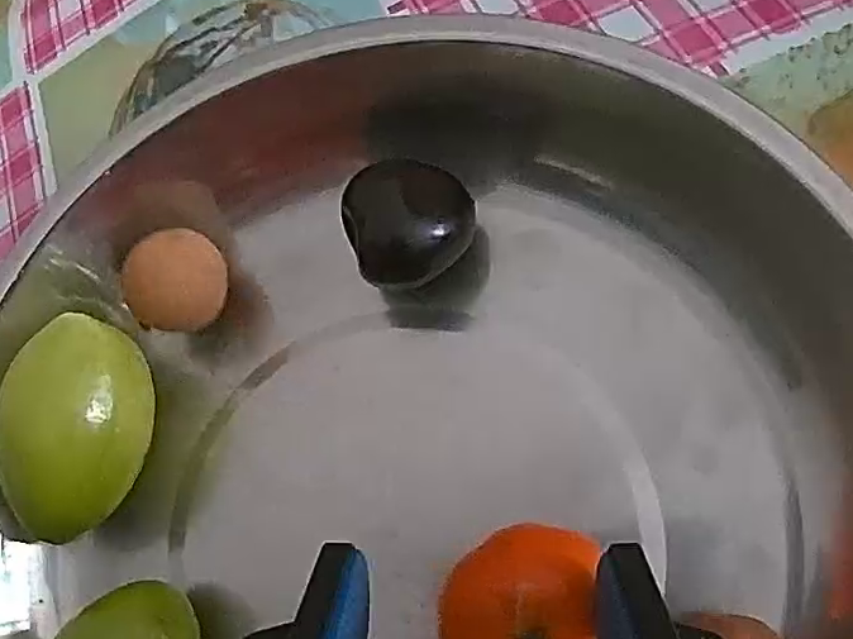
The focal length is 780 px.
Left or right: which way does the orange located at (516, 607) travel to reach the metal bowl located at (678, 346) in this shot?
right
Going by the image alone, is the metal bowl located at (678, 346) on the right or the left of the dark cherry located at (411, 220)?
right
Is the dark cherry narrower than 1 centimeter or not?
no
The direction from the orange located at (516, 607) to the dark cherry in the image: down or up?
up
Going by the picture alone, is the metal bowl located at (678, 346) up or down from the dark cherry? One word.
down
